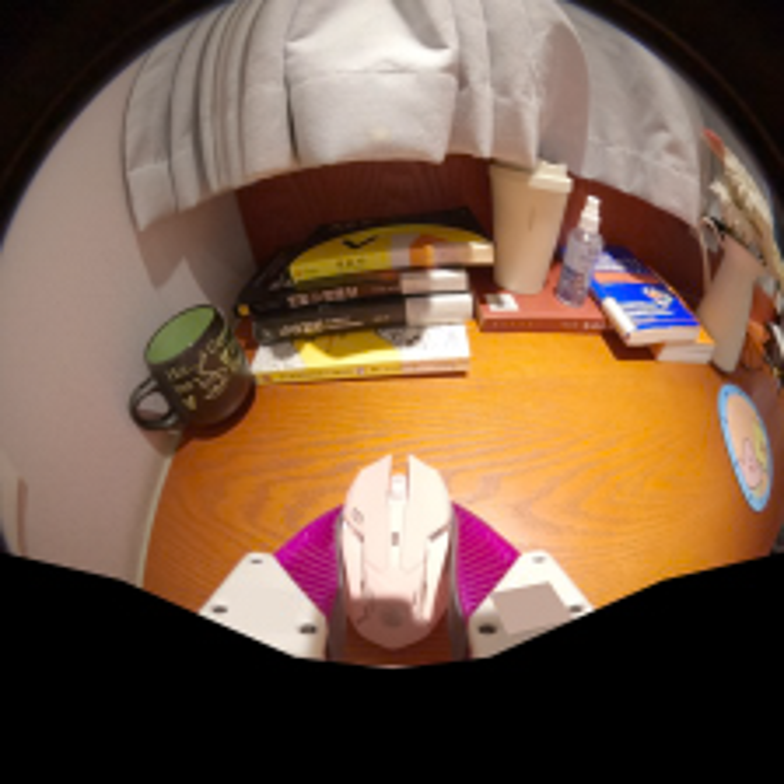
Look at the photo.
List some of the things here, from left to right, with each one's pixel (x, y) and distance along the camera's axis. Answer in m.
- black mug: [197, 362]; 0.203 m
- book: [260, 302]; 0.284 m
- book: [274, 274]; 0.312 m
- book: [351, 316]; 0.279 m
- book: [390, 246]; 0.277 m
- book: [428, 348]; 0.272 m
- book: [498, 309]; 0.307 m
- white cup: [530, 204]; 0.236 m
- clear spray bottle: [582, 253]; 0.253 m

